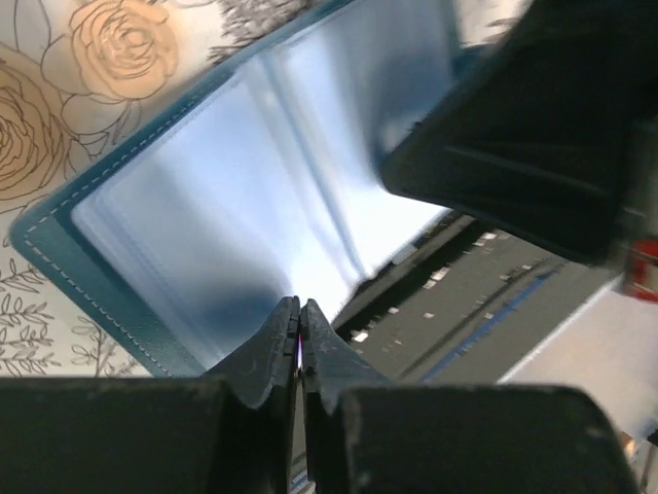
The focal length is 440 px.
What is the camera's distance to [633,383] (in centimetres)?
46.8

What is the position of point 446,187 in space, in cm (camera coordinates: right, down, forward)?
(3.9, -2.0, 15.1)

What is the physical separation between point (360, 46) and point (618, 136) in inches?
3.24

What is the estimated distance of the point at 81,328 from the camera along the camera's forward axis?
0.137m

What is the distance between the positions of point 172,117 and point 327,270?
0.079 m

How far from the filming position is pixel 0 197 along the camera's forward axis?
0.111m

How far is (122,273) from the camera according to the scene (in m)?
0.125

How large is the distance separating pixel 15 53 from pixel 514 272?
0.814ft

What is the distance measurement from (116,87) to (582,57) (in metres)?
0.114

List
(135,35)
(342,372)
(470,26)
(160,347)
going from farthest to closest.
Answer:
(470,26), (160,347), (135,35), (342,372)

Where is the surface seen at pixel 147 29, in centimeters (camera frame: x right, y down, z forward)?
(-4.9, -5.8, 11.5)

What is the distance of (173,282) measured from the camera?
13.5 centimetres

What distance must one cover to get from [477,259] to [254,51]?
0.523 ft

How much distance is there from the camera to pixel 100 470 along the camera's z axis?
29 mm

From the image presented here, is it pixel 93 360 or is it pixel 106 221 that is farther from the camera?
pixel 93 360

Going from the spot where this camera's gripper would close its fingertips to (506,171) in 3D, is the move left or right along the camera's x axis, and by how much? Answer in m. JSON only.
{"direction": "right", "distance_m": 0.061}

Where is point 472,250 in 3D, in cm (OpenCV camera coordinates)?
(7.3, 0.2, 23.1)

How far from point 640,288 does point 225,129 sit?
116mm

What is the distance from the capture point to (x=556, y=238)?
12.8 cm

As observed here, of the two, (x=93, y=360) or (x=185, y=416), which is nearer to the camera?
(x=185, y=416)

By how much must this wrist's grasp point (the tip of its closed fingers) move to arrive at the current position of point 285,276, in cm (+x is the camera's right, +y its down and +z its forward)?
(-0.5, -1.0, 1.1)

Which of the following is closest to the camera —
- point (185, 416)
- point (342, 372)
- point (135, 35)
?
point (185, 416)

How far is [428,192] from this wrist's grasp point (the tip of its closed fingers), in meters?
0.060

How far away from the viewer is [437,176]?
150 millimetres

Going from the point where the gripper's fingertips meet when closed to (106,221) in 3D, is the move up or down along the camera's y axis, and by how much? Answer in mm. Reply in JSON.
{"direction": "up", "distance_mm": 27}

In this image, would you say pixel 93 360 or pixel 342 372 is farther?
pixel 93 360

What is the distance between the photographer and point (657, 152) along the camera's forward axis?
0.089 metres
